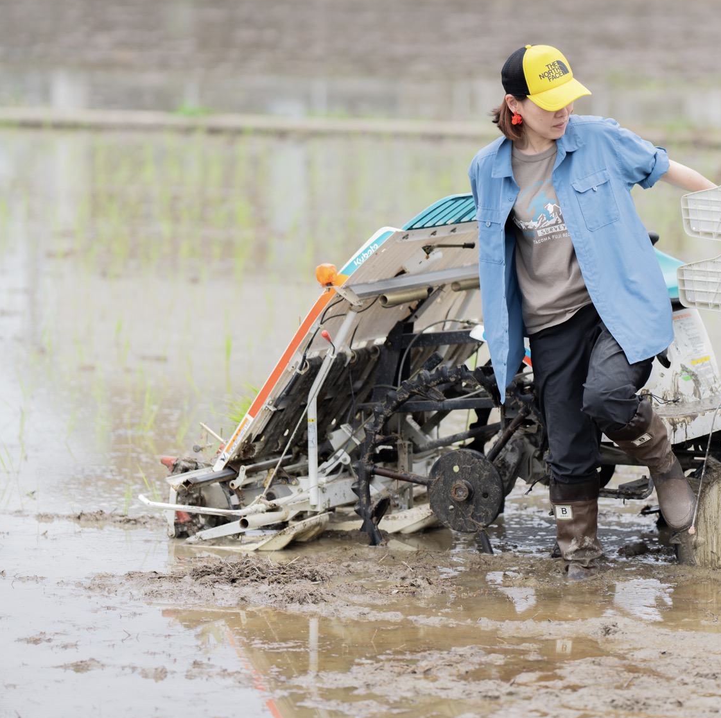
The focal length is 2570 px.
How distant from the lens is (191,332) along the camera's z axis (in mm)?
16249

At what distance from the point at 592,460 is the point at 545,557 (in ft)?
2.70

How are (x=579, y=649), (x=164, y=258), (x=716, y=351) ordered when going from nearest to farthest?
(x=579, y=649), (x=716, y=351), (x=164, y=258)

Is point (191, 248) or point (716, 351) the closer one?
point (716, 351)

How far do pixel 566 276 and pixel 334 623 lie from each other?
1.40m

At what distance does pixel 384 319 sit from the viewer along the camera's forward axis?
396 inches

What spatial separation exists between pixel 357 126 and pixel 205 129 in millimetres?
1770

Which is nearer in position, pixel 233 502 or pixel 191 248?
pixel 233 502

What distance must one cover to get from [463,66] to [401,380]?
28307 millimetres

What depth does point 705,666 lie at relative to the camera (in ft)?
23.5

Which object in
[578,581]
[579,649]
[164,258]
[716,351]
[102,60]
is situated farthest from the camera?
[102,60]

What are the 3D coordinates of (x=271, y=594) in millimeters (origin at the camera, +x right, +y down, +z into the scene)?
(-297, 784, 8557)

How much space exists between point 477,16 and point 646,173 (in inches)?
1521

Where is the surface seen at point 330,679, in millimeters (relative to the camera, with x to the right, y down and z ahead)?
(-82, 889, 7140)

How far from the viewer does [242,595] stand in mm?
8549

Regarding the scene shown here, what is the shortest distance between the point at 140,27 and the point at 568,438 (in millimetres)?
36752

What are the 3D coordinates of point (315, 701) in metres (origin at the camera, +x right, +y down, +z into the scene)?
(-0.12, 0.91, 6.84)

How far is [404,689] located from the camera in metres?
6.96

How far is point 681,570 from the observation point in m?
9.01

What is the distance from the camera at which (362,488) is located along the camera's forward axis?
9.64 meters

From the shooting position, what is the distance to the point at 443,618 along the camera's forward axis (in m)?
8.12

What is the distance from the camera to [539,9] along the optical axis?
47.7m

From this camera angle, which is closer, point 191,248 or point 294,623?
point 294,623
